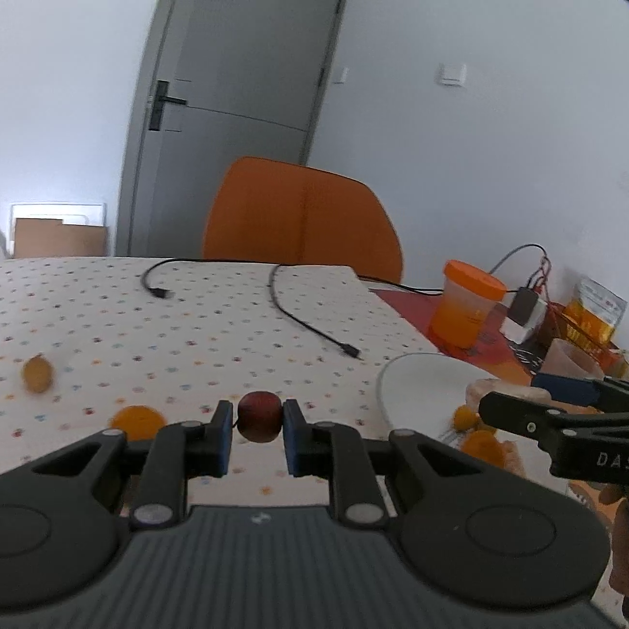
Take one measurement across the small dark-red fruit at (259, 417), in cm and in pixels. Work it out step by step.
True size ~ 2.1 cm
Edge pixels: (257, 442), (262, 391)
Apparent size = sqrt((262 - 257)**2 + (442 - 391)**2) = 51 px
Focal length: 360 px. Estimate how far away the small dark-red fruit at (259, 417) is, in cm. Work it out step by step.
Depth = focal length * true size / apparent size = 360 * 2.1 / 51 = 14.8 cm
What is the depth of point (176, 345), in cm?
32.1
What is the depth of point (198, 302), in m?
0.401
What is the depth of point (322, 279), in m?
0.539
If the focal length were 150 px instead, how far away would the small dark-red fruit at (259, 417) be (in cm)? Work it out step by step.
Depth = focal length * true size / apparent size = 150 * 2.1 / 51 = 6.2 cm
